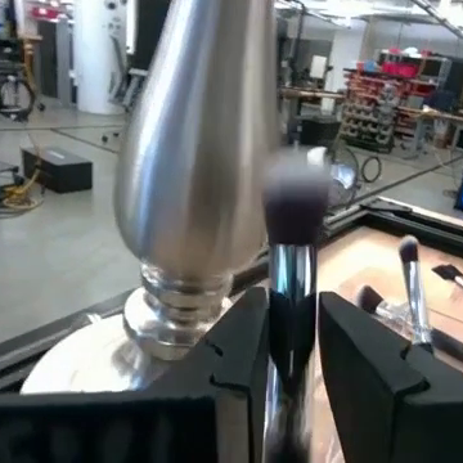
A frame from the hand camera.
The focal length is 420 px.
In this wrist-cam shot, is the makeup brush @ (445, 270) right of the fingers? Yes.
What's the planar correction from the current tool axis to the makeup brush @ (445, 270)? Right by 7.6 inches, then down by 5.3 inches.
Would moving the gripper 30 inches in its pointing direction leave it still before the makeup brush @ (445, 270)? No.
